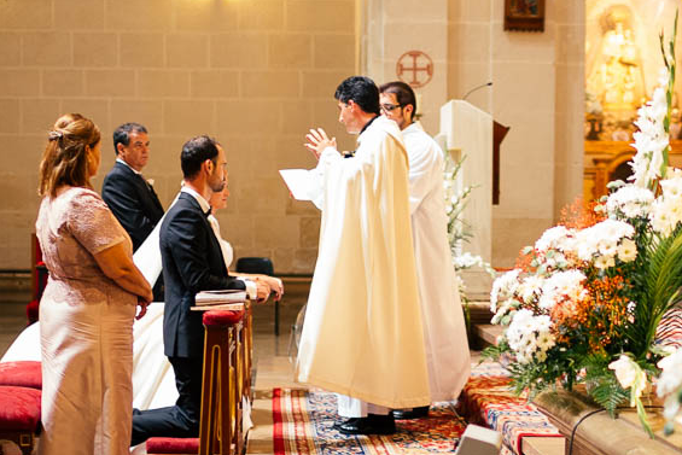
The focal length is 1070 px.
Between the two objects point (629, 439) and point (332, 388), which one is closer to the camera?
point (629, 439)

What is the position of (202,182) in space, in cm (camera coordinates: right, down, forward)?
(-63, -21, 490)

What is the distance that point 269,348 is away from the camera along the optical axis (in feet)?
28.5

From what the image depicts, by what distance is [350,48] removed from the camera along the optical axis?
39.6ft

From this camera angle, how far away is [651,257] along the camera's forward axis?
3391 millimetres

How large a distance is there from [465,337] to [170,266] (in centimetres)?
178

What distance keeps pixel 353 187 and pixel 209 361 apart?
1.30m

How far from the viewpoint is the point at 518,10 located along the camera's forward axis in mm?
8382

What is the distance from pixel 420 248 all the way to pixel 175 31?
7157 millimetres

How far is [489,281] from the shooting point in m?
7.56

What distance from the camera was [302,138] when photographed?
481 inches

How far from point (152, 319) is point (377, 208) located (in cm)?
141

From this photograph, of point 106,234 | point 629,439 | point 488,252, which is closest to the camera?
point 629,439

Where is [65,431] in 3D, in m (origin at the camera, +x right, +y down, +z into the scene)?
(-1.10, 0.82, 4.42)

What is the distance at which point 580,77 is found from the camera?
338 inches

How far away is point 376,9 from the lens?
8694 mm

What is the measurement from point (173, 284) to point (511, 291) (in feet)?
5.32

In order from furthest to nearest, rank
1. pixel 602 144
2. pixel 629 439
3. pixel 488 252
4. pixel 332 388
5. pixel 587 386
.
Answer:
pixel 602 144 → pixel 488 252 → pixel 332 388 → pixel 587 386 → pixel 629 439

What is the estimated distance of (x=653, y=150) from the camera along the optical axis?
3438 mm

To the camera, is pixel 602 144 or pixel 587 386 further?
pixel 602 144

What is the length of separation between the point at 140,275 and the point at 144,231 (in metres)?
1.62

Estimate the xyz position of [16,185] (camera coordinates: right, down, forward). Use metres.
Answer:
(-3.66, -0.49, 12.37)

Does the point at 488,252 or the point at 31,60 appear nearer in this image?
the point at 488,252
